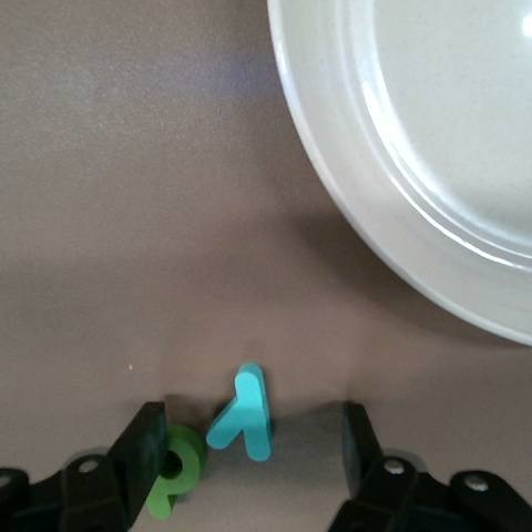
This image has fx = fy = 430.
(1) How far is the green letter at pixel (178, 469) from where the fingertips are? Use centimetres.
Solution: The straight-line distance between the gripper tips and the green letter at pixel (178, 469) is 3.3 cm.
